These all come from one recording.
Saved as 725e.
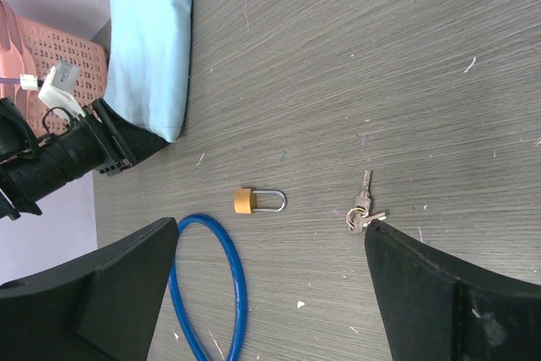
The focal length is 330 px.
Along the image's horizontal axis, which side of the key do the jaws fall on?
left
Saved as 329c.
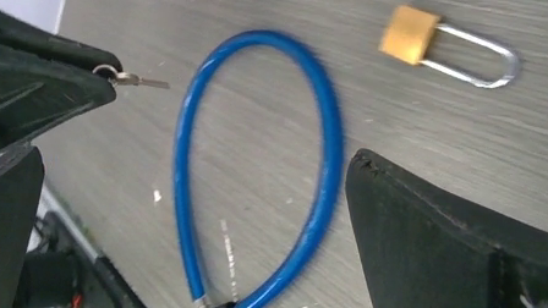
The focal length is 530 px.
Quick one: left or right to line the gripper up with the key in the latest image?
left
